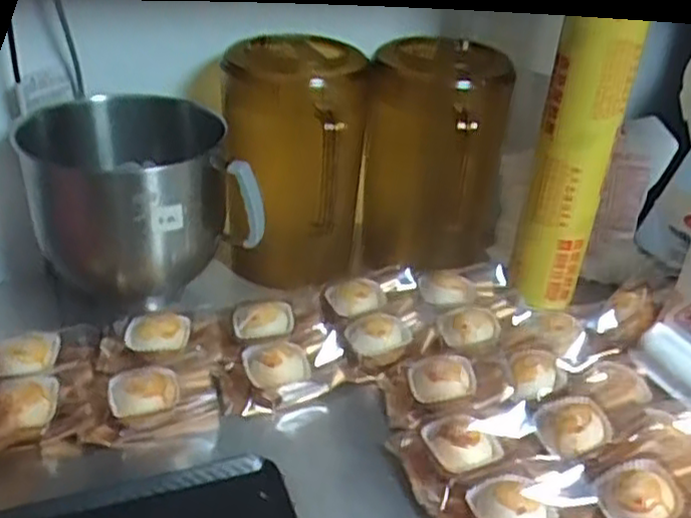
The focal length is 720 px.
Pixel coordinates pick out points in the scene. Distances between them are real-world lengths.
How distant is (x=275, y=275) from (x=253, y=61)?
302 millimetres

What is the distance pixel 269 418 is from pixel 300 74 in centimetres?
40.7

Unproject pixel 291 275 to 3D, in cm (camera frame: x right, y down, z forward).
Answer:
(-7.6, 2.4, 102.7)

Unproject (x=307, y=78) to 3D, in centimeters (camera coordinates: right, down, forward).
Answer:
(-4.5, -21.5, 86.2)

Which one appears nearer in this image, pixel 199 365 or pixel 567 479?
pixel 567 479

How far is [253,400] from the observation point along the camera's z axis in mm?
755

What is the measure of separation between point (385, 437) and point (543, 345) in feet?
0.758

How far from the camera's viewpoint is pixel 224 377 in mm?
793

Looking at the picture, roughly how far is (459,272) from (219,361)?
350mm

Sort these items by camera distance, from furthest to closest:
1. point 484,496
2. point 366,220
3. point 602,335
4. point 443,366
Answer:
point 366,220, point 602,335, point 443,366, point 484,496

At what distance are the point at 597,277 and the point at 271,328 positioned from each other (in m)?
0.497

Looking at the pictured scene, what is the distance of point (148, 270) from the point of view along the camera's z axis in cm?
86.7

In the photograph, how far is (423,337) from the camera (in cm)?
86.0

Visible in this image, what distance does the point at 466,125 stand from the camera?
89.6 cm

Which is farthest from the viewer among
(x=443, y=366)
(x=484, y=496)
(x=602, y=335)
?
(x=602, y=335)

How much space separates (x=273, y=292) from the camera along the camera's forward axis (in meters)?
1.046

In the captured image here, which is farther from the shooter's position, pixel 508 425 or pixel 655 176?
pixel 655 176

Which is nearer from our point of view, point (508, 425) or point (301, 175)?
point (508, 425)

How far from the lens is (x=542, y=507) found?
2.021 feet

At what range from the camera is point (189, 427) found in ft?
2.426

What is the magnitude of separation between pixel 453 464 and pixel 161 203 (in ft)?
1.382

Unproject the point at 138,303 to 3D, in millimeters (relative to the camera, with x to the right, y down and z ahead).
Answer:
(-261, 56, 911)

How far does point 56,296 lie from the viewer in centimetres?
99.2
